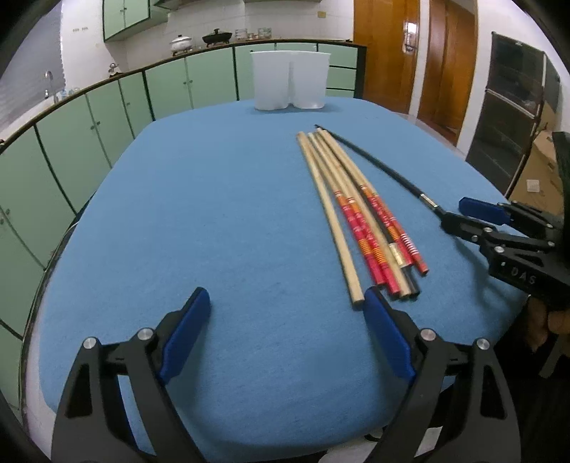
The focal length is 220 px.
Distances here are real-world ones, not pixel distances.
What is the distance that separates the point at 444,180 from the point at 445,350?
0.234m

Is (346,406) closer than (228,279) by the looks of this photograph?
Yes

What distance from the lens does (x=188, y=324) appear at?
0.283ft

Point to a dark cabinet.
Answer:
(513, 118)

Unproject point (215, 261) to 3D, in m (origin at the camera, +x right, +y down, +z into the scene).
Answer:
(-0.047, 0.018, 0.140)

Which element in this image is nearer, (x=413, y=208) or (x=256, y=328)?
(x=256, y=328)

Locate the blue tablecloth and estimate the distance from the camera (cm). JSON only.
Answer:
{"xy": [213, 221], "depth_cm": 16.6}

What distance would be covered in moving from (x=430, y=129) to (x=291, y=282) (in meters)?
2.768

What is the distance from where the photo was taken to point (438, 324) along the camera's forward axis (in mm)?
102

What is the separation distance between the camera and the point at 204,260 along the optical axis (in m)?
0.140

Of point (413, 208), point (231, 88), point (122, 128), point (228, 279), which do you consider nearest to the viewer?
point (228, 279)

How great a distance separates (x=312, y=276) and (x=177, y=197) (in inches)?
5.84

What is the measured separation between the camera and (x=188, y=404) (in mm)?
77

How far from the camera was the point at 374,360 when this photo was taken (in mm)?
94

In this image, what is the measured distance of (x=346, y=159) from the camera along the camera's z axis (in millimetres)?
224

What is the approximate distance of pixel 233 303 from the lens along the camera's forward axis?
119mm

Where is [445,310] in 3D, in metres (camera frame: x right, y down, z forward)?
(0.103, 0.050, 0.108)

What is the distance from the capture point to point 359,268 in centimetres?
13.4

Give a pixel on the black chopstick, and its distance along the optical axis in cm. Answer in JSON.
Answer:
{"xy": [377, 164], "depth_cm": 22.3}

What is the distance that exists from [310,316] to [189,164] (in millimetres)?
217
